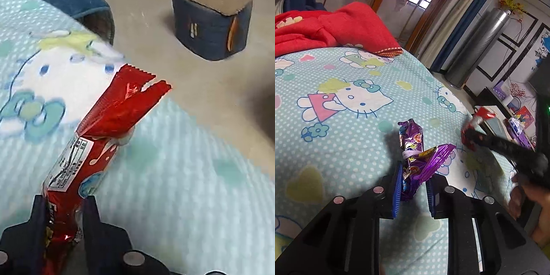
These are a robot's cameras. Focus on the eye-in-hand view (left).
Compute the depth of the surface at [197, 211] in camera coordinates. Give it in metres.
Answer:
0.119 metres
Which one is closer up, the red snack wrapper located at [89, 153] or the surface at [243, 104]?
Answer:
the red snack wrapper located at [89, 153]
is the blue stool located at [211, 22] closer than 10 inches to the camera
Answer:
no
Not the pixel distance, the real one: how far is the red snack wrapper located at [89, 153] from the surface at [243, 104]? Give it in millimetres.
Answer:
908 millimetres
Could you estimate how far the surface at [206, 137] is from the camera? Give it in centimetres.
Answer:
15.3 centimetres
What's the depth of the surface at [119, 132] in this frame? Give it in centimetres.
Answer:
10.9 centimetres
